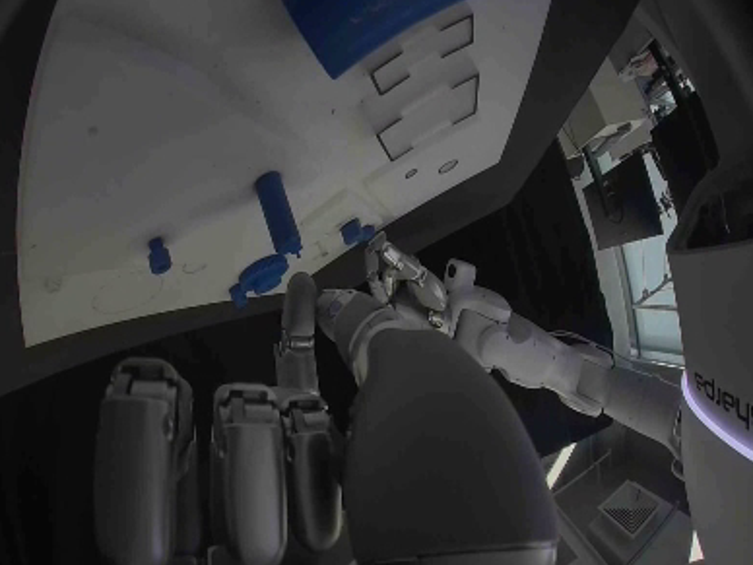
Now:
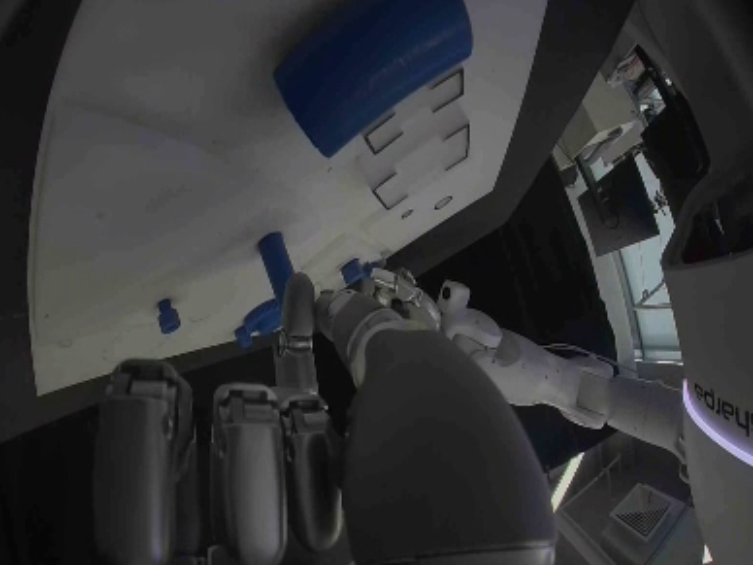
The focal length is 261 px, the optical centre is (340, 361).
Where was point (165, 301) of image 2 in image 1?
[157, 240]
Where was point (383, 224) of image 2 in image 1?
[386, 182]
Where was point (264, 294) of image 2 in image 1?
[262, 249]
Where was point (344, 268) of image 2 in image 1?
[344, 228]
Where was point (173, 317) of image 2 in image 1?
[165, 258]
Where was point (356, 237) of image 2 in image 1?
[357, 194]
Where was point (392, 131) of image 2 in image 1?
[400, 71]
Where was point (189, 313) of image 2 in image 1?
[182, 260]
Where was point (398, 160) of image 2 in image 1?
[405, 105]
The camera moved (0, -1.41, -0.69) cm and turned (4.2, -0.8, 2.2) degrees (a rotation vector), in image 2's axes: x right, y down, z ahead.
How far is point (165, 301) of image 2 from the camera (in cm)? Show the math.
Same point in image 1: (157, 240)
Lens distortion: too large to triangulate
Depth by eye ~ 13.7 cm
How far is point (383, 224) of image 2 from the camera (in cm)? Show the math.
Same point in image 1: (386, 182)
Lens distortion: too large to triangulate
Depth by eye ~ 24.6 cm
